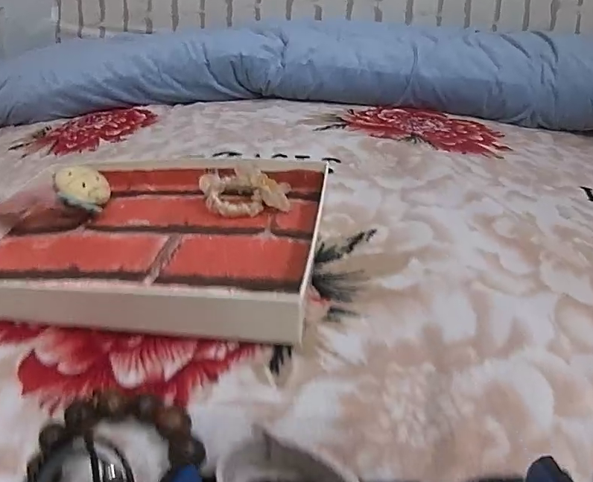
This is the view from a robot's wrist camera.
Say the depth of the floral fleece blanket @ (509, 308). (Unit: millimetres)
289 millimetres
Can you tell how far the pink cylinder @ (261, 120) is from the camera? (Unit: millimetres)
no pink cylinder in view
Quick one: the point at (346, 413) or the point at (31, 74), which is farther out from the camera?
the point at (31, 74)
